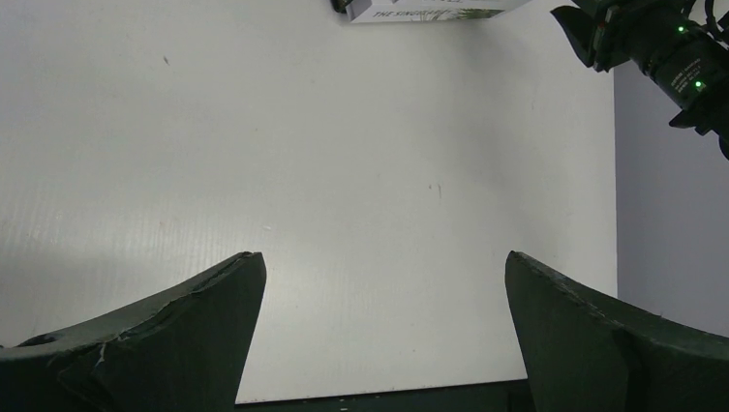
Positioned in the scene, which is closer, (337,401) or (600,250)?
(337,401)

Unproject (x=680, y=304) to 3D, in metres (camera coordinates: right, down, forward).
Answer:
(0.578, 0.180, 0.723)

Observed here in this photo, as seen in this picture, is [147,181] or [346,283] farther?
[346,283]

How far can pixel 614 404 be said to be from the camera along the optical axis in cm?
7.3

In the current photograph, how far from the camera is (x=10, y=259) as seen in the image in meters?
0.276

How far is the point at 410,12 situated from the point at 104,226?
364 millimetres

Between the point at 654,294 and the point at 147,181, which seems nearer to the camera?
the point at 147,181

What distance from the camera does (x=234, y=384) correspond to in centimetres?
12.3

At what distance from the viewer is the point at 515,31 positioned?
667 mm

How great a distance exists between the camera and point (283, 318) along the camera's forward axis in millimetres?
380

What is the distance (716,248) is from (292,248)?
75.8 cm

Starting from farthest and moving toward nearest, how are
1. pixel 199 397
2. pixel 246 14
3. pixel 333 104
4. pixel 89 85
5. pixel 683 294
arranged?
pixel 683 294 > pixel 333 104 > pixel 246 14 > pixel 89 85 > pixel 199 397

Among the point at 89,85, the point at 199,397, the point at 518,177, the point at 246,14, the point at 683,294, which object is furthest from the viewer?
the point at 683,294

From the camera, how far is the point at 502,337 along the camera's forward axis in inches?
21.94

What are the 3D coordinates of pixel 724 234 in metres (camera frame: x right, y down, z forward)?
(0.635, 0.050, 0.692)

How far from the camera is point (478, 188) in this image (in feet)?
1.834

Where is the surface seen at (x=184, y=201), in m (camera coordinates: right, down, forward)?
(-0.147, -0.003, 0.342)

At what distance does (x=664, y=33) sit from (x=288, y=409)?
0.504m

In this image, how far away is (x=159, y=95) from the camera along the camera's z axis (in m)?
0.341

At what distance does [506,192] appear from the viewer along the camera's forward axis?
23.50 inches

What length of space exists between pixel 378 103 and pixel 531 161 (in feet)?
0.990

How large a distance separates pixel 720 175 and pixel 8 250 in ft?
3.217

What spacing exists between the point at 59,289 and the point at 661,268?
35.71 inches
